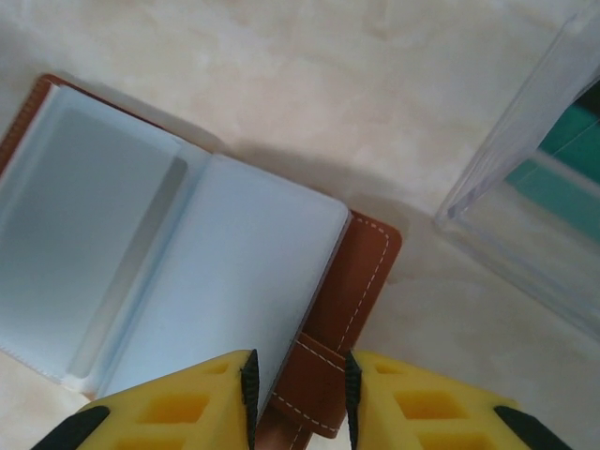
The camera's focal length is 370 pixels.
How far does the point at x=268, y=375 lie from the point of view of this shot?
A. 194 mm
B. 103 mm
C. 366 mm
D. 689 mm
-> B
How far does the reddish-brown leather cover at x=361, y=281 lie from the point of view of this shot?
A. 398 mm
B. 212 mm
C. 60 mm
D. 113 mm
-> D
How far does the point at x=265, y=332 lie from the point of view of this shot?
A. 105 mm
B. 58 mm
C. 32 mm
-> A
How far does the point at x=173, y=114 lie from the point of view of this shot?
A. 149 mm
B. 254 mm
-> A
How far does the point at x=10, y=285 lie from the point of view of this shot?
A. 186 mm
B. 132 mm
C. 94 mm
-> B
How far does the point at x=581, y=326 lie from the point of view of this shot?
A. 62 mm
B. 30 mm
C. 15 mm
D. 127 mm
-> D
